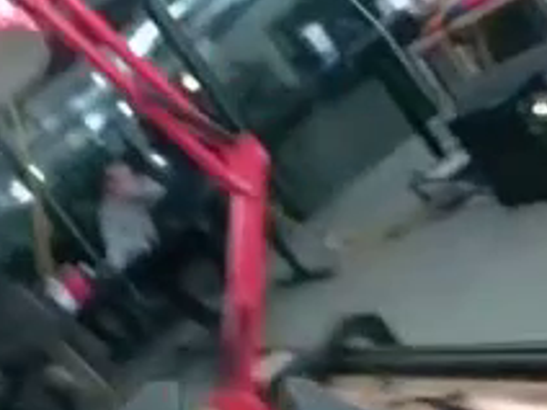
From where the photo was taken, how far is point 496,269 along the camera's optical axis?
3.542m

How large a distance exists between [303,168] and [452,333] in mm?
2679

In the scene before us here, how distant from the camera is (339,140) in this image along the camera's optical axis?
567.2 centimetres

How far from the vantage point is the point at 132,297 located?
16.660ft

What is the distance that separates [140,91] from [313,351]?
0.332m

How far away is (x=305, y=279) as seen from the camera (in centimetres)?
539.8

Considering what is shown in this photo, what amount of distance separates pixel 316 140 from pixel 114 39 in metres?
5.004

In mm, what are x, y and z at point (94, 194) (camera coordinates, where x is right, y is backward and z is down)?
(-1087, -5009, -62)

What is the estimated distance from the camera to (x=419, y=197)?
5.178 meters

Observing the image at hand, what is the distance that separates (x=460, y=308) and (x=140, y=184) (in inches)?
90.23

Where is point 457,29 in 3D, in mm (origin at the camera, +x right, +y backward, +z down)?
(841, -4158, -808)

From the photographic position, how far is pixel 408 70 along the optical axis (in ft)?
16.151

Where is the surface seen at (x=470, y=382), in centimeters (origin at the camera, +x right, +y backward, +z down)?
(14.9, -65.8, 13.7)

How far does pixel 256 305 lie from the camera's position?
0.711 m

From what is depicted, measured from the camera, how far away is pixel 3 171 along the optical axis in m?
4.712

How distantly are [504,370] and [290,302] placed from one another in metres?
4.587

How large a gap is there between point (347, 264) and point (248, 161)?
451.1 cm

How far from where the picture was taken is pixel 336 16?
194.44 inches
